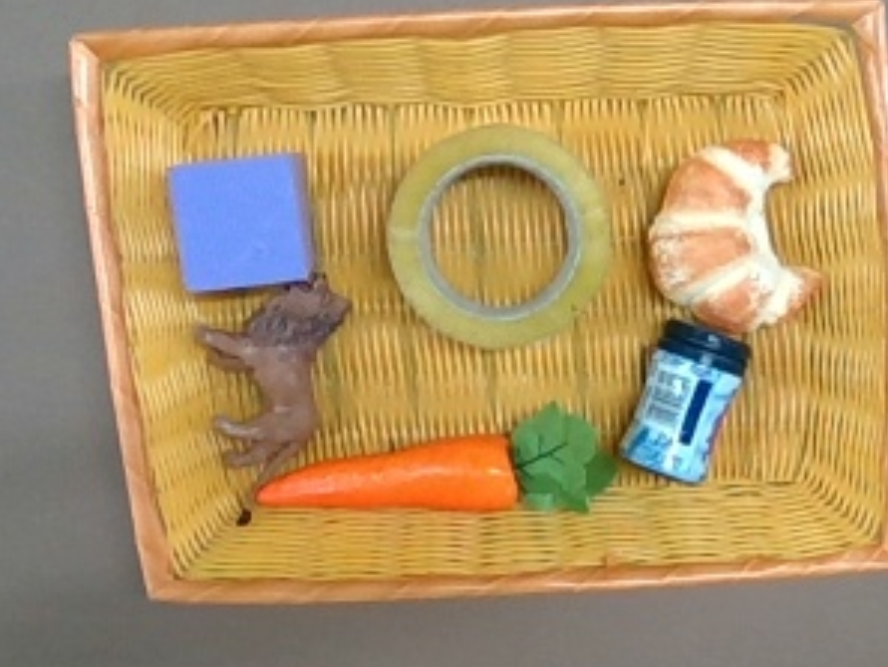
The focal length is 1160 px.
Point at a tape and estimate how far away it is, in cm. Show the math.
Pixel: (497, 145)
Opposite edges: (420, 160), (576, 316)
Size in pixels = √((576 − 420)² + (316 − 160)²) = 221 px
Actual size ≈ 11.5 cm
Depth = focal length × actual size ÷ size in pixels = 1160 × 11.5 ÷ 221 = 60.4 cm
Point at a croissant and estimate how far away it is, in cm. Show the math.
Pixel: (716, 264)
Opposite edges: (705, 151), (750, 331)
Size in pixels = √((750 − 705)² + (331 − 151)²) = 186 px
Actual size ≈ 9.4 cm
Depth = focal length × actual size ÷ size in pixels = 1160 × 9.4 ÷ 186 = 58.6 cm
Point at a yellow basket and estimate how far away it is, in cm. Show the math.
Pixel: (638, 85)
Opposite edges: (481, 14), (511, 590)
Size in pixels = √((511 − 481)² + (590 − 14)²) = 577 px
Actual size ≈ 28.3 cm
Depth = focal length × actual size ÷ size in pixels = 1160 × 28.3 ÷ 577 = 56.9 cm
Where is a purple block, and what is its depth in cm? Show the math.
Pixel: (237, 210)
Opposite edges: (177, 230), (310, 215)
Size in pixels = √((310 − 177)² + (230 − 215)²) = 134 px
Actual size ≈ 6.4 cm
Depth = focal length × actual size ÷ size in pixels = 1160 × 6.4 ÷ 134 = 55.4 cm
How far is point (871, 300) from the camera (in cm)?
58.3
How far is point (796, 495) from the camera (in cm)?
63.5
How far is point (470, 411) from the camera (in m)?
0.637
